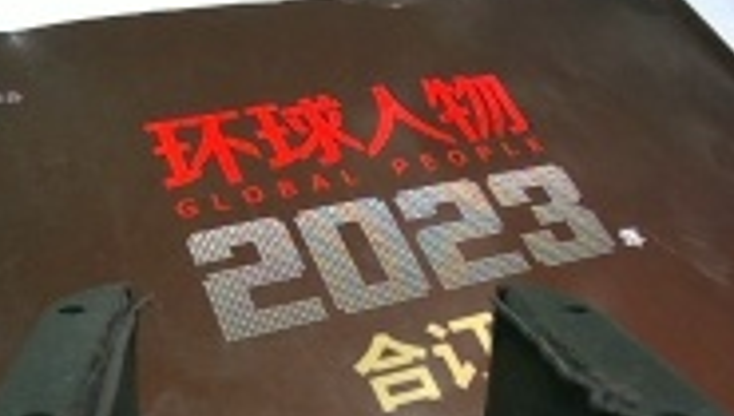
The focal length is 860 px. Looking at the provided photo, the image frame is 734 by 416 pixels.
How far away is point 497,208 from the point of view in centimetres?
17.0

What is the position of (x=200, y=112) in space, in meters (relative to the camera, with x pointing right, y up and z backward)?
(-0.033, 0.018, -0.166)

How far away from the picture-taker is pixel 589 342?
8.6cm

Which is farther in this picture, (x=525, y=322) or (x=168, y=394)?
(x=168, y=394)

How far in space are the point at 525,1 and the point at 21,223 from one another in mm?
134

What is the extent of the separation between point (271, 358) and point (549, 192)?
0.230ft

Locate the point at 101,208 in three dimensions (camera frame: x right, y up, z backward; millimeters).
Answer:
(-46, 0, -146)

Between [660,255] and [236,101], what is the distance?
87 mm

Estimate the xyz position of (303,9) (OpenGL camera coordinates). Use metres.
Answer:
(-0.015, 0.044, -0.196)

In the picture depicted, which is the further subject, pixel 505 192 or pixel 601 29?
pixel 601 29

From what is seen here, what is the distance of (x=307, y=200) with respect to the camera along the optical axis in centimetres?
15.8

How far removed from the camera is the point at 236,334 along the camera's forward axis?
0.136 metres

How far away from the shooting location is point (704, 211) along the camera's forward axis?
0.184m

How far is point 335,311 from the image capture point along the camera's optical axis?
0.144m

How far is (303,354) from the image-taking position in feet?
0.449

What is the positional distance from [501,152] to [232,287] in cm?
6.6

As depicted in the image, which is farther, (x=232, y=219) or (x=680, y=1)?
(x=680, y=1)

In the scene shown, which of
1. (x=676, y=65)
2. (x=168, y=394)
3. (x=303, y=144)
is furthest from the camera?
(x=676, y=65)

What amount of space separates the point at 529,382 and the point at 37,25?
12.8 cm

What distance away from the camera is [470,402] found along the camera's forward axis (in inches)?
5.47

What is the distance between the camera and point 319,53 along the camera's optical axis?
18.6cm

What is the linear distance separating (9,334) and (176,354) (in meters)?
0.026

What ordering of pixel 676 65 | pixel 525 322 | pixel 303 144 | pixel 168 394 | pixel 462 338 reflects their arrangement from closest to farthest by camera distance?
pixel 525 322 → pixel 168 394 → pixel 462 338 → pixel 303 144 → pixel 676 65
